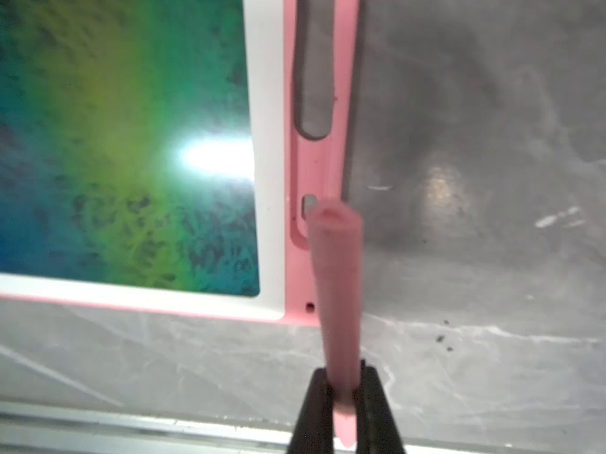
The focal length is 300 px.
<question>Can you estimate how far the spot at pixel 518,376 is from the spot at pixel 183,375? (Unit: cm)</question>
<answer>14.1 centimeters.</answer>
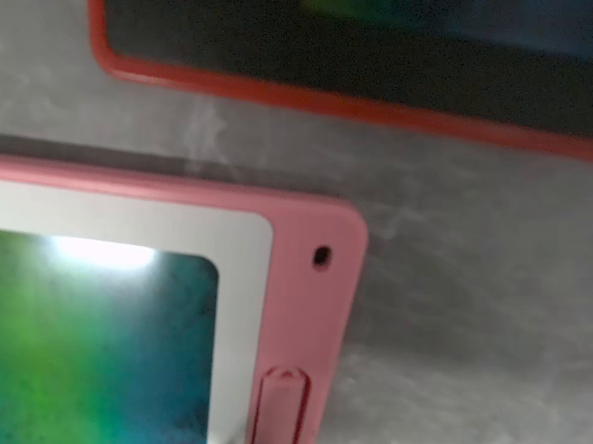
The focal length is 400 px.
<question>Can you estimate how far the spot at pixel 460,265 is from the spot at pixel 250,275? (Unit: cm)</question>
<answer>3.8 centimeters.</answer>
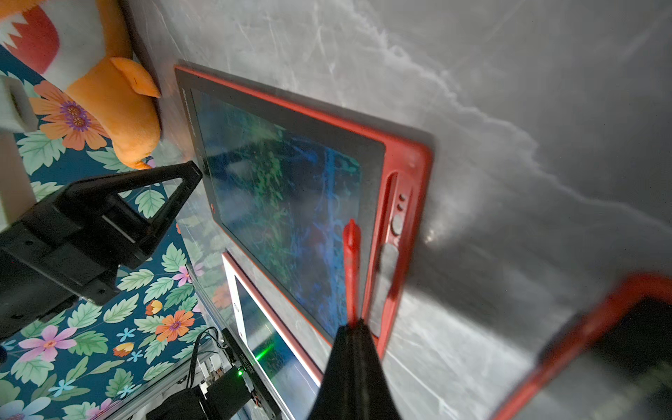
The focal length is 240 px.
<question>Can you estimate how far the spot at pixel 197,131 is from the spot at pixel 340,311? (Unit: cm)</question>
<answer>17.2 centimeters.</answer>
